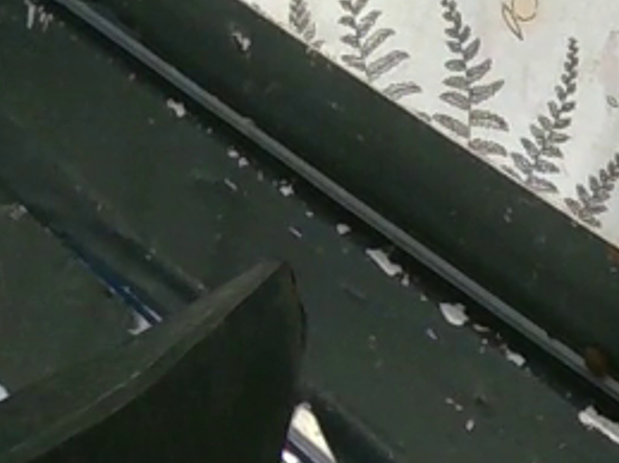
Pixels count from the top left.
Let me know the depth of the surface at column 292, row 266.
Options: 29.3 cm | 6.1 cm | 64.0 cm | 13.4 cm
29.3 cm
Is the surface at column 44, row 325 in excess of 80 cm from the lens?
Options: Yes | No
No
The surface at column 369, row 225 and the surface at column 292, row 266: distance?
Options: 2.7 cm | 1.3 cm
2.7 cm
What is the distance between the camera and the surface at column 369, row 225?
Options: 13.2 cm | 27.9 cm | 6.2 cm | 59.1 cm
27.9 cm
